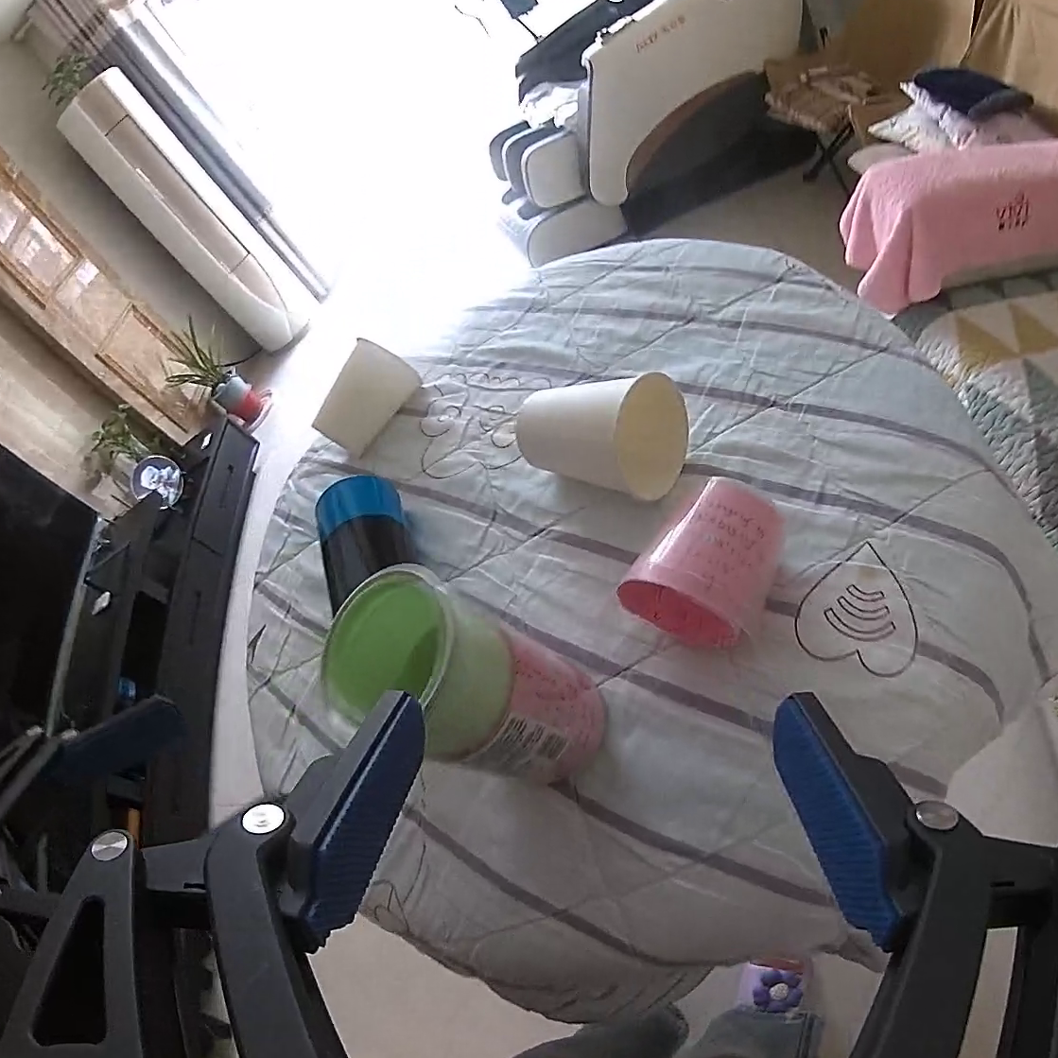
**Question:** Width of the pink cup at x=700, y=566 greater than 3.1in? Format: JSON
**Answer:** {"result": false}

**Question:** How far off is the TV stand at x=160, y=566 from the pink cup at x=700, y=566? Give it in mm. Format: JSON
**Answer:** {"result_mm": 1825}

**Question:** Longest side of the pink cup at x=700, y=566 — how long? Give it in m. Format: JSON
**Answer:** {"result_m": 0.083}

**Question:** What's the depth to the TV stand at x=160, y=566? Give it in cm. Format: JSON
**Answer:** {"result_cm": 143.4}

